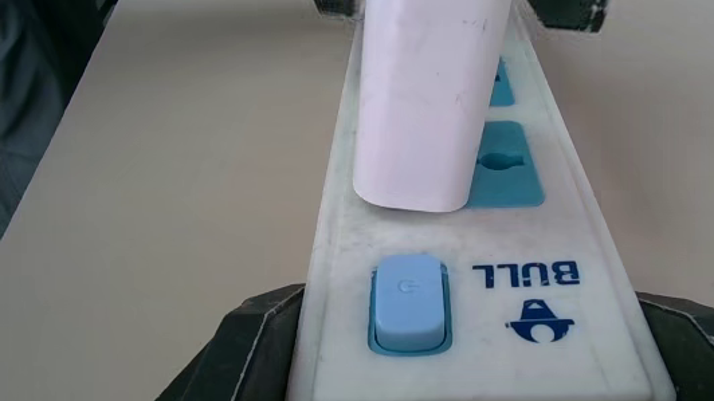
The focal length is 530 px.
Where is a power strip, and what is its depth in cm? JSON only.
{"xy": [546, 378], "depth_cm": 7.3}
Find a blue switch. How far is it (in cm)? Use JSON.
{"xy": [407, 315], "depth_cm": 7.8}
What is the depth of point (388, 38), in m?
0.076
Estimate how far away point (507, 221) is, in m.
0.097
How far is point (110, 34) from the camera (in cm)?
24.6
